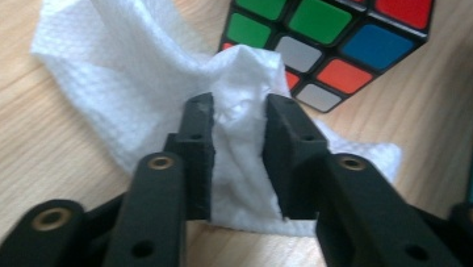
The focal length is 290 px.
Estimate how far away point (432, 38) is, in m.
0.15
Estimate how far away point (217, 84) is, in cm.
8.6
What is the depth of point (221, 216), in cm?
10.0
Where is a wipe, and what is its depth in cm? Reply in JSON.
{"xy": [126, 75], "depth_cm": 10.4}
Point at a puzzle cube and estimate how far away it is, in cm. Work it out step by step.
Pixel: (331, 7)
Opposite edges: (225, 31), (428, 31)
Span in pixels = 428 − 225 = 203 px
True span ≈ 5.8 cm
Distance = focal length × true span / span in pixels = 290 × 5.8 / 203 = 8.3 cm
